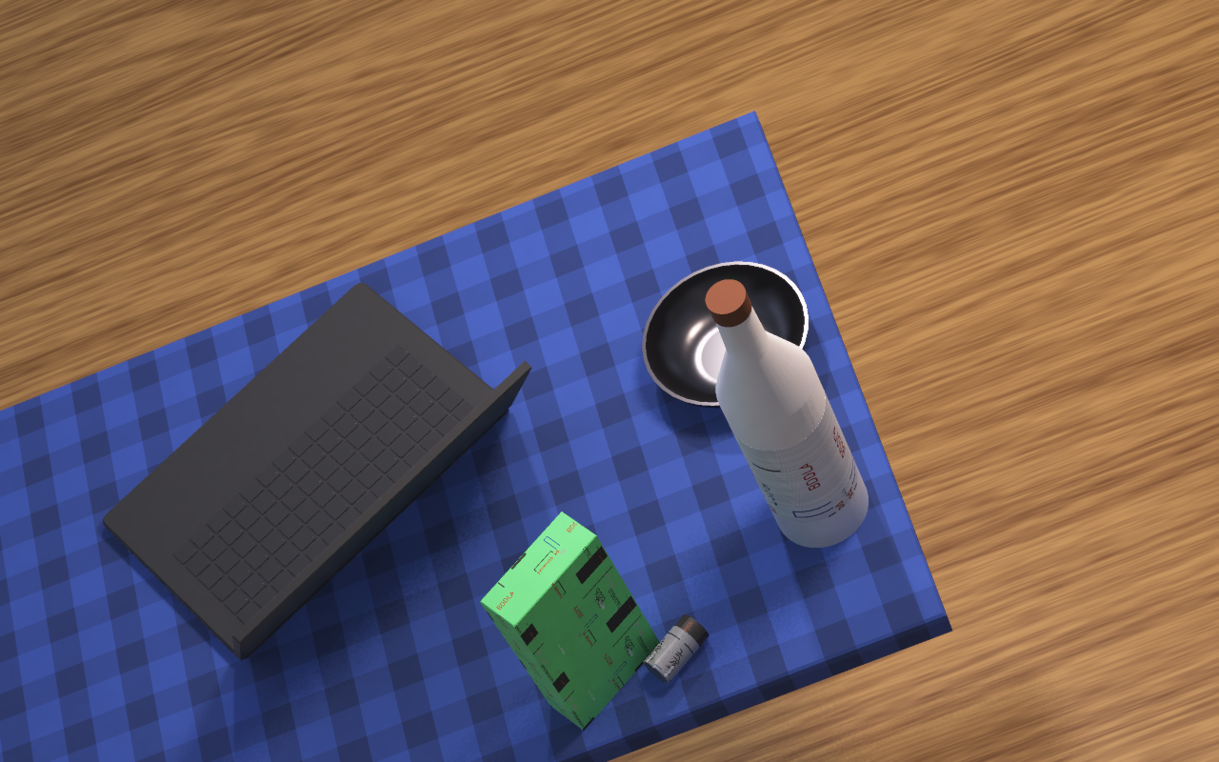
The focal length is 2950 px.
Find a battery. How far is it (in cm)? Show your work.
Position in the image: (675, 649)
Edges: (653, 675), (698, 622)
Size in pixels = √((698 − 653)² + (675 − 622)²) = 70 px
Actual size ≈ 5.4 cm
Distance from the camera = focal length × actual size ÷ size in pixels = 2950 × 5.4 ÷ 70 = 227.6 cm
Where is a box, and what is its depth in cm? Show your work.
Position in the image: (570, 620)
Edges: (527, 671), (617, 571)
Size in pixels = √((617 − 527)² + (671 − 571)²) = 135 px
Actual size ≈ 10.3 cm
Distance from the camera = focal length × actual size ÷ size in pixels = 2950 × 10.3 ÷ 135 = 225.1 cm
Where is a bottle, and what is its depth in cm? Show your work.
Position in the image: (785, 426)
Edges: (733, 433), (824, 390)
Size in pixels = √((824 − 733)² + (433 − 390)²) = 101 px
Actual size ≈ 7.5 cm
Distance from the camera = focal length × actual size ÷ size in pixels = 2950 × 7.5 ÷ 101 = 219.1 cm
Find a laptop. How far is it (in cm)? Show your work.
Position in the image: (306, 467)
Edges: (171, 591), (436, 341)
Size in pixels = √((436 − 171)² + (591 − 341)²) = 364 px
Actual size ≈ 31.0 cm
Distance from the camera = focal length × actual size ÷ size in pixels = 2950 × 31.0 ÷ 364 = 251.2 cm
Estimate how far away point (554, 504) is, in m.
2.427
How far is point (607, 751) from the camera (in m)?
2.303
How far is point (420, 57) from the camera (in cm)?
370.9
